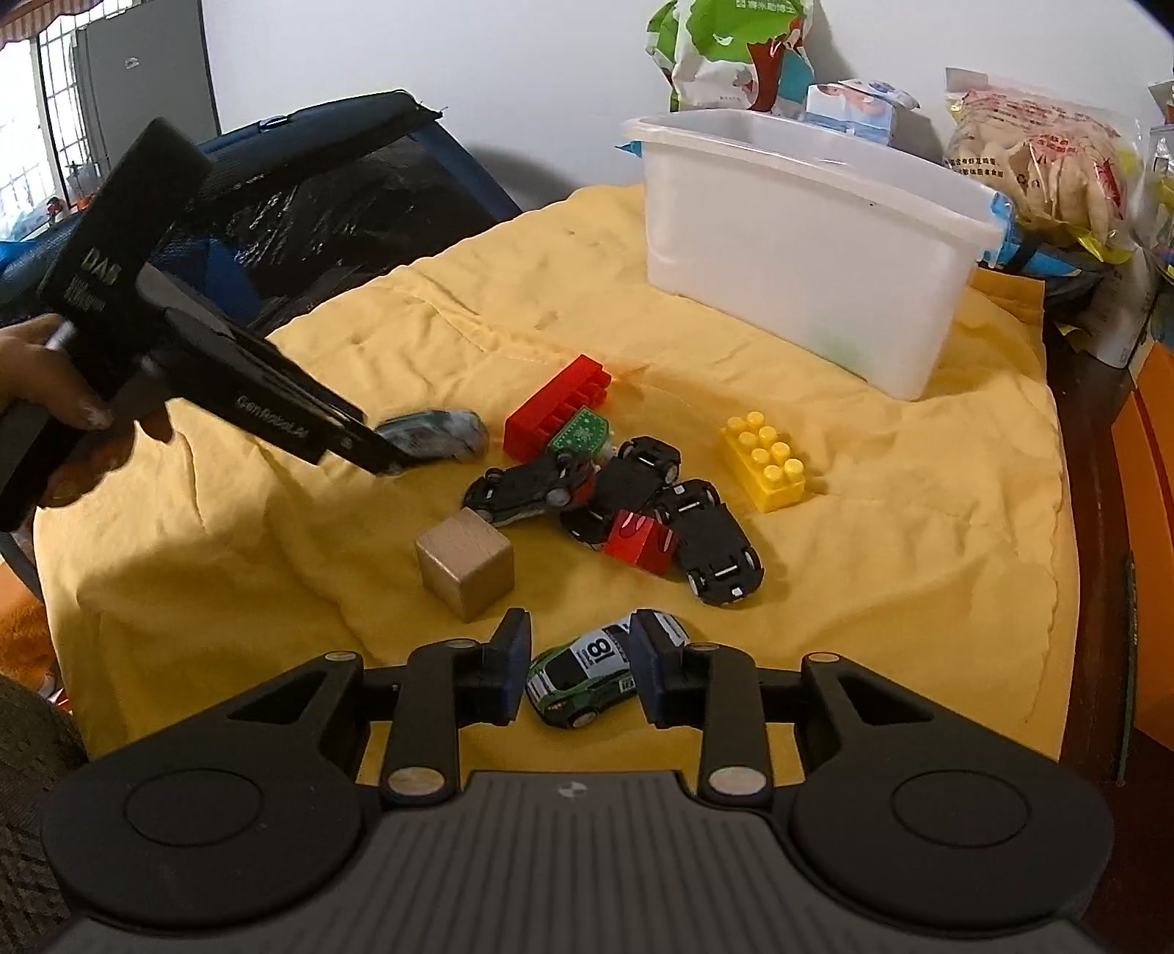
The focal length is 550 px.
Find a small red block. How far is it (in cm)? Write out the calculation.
Pixel: (639, 541)
Endpoints: (611, 528), (673, 554)
Size in the image = √((673 − 611)² + (554 − 528)²) = 67 px
True size ≈ 2.7 cm
Depth = focal length × true size ÷ size in the image = 550 × 2.7 ÷ 67 = 22.2 cm
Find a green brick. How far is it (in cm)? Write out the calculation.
Pixel: (580, 434)
Endpoints: (566, 424), (599, 457)
Size in the image = √((599 − 566)² + (457 − 424)²) = 47 px
True size ≈ 2.2 cm
Depth = focal length × true size ÷ size in the image = 550 × 2.2 ÷ 47 = 25.7 cm
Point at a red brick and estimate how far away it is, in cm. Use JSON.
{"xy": [558, 404], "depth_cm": 27.0}
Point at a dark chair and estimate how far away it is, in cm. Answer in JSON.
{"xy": [309, 199], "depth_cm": 77.2}
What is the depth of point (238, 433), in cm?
28.3
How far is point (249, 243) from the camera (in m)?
0.763
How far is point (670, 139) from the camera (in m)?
0.294
